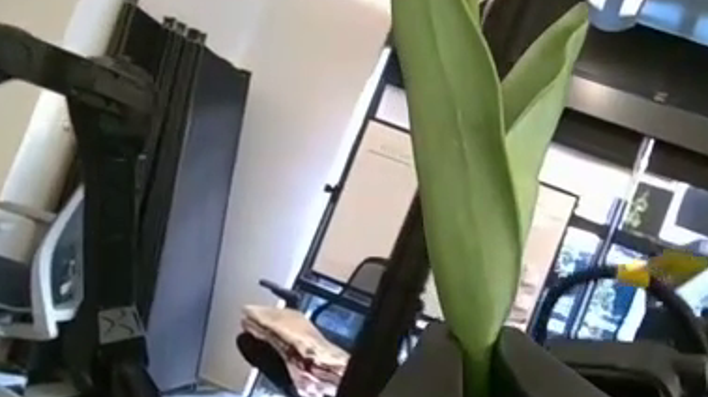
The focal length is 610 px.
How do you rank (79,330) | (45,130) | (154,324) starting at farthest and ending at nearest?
(154,324)
(45,130)
(79,330)

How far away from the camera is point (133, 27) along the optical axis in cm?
285.0

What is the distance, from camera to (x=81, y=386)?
0.641m

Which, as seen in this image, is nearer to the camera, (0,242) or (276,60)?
(0,242)

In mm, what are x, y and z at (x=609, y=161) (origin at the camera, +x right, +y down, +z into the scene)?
(1454, -211, 3339)

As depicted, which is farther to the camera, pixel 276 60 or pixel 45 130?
pixel 276 60

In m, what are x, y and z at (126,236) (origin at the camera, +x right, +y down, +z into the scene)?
(-0.229, 0.041, 0.656)

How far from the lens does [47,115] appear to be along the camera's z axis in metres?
2.784

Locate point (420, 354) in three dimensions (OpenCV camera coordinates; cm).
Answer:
(1.0, 2.3, 8.8)

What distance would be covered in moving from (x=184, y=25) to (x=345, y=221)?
123.8cm

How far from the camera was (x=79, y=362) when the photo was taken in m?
0.638

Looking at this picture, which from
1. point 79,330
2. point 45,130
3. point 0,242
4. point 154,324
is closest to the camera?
point 79,330

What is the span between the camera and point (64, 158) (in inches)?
115.31

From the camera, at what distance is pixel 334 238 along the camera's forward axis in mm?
3330

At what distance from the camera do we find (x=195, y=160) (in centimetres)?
318.2

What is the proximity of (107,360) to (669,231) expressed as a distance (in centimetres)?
325.8

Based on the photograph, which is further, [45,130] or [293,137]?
[293,137]

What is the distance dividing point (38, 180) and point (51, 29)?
64.1cm

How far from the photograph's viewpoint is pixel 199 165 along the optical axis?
10.560ft

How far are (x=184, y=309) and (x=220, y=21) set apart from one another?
1.523 metres

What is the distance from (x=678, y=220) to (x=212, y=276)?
2.629 metres

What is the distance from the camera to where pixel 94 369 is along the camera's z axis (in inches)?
24.89

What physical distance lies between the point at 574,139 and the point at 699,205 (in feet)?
2.588
